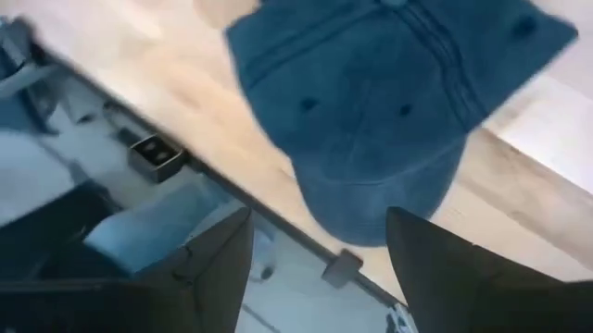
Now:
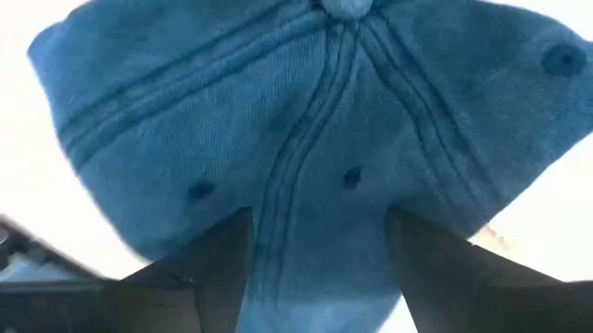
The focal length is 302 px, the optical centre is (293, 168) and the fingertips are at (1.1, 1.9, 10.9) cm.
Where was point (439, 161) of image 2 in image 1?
[452, 93]
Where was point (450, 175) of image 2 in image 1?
[458, 100]
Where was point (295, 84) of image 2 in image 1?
[364, 46]
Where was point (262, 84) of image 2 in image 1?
[345, 46]
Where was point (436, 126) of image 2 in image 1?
[454, 72]
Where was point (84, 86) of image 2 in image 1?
[254, 47]
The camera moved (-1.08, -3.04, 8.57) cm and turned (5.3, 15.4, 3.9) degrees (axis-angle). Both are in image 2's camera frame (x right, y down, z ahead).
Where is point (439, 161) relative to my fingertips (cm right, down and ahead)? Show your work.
Same point in image 1: (452, 93)
Lens distortion: small
Without the rotation = (452, 93) rotated by (-5.3, -15.4, -3.9) degrees = (354, 121)
Shift in x = 354 − 439 = -85 px
Pixels from centre = 354 − 293 = 61 px
Depth = (focal length × move right − pixels from centre × move ahead) / shift = (302 × (-1.08) − 61 × 8.57) / (-85) = (-326.16 − 522.77) / (-85) = -848.93 / (-85) = 10.0 cm
Right of the camera = (x − centre x) × depth / focal length = (439 − 293) × 10.0 / 302 = 4.8 cm
Down from the camera = (y − centre y) × depth / focal length = (161 − 168) × 10.0 / 302 = -0.2 cm
Offset = (right, down, depth) − fingertips = (4.8, -0.2, 10.0) − (1.1, 1.9, 10.9) = (3.7, -2.1, -0.9) cm
Between the fingers? no
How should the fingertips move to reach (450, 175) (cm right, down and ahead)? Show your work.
Same point in image 1: (458, 100)
Lens distortion: small
Without the rotation = (458, 100) rotated by (-5.3, -15.4, -3.9) degrees = (359, 127)
Shift in x = 359 − 450 = -91 px
Pixels from centre = 359 − 293 = 66 px
Depth = (focal length × move right − pixels from centre × move ahead) / shift = (302 × (-1.08) − 66 × 8.57) / (-91) = (-326.16 − 565.62) / (-91) = -891.78 / (-91) = 9.8 cm
Right of the camera = (x − centre x) × depth / focal length = (450 − 293) × 9.8 / 302 = 5.1 cm
Down from the camera = (y − centre y) × depth / focal length = (175 − 168) × 9.8 / 302 = 0.2 cm
Offset = (right, down, depth) − fingertips = (5.1, 0.2, 9.8) − (1.1, 1.9, 10.9) = (4.0, -1.7, -1.1) cm
Between the fingers? no
